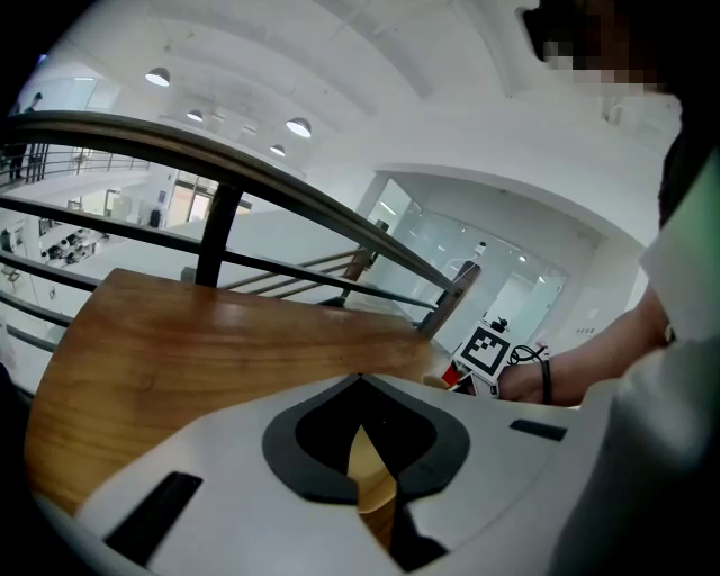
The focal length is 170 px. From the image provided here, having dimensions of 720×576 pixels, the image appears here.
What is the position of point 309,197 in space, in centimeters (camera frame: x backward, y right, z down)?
(-37.5, -11.8, -22.8)

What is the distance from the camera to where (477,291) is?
9.351ft

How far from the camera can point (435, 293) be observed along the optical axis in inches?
135.92

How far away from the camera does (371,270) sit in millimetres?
4260

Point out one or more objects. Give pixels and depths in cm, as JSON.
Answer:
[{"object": "railing", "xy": [225, 169], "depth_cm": 24.7}]

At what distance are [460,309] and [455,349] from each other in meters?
0.77

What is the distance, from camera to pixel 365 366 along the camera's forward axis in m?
0.38

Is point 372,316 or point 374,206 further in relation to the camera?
point 374,206

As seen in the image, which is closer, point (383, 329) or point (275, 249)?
point (383, 329)

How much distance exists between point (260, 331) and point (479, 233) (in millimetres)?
3949

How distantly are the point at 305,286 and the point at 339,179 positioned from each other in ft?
9.07

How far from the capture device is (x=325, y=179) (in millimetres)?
3943

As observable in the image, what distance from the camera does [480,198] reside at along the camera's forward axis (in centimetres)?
267.1

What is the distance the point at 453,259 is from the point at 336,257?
2.51 metres

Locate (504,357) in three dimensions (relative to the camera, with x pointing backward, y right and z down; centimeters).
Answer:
(-17.4, 18.9, 8.6)

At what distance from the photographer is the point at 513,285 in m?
3.10

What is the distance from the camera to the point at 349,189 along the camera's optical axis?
3.29 metres

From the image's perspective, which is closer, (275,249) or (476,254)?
(476,254)
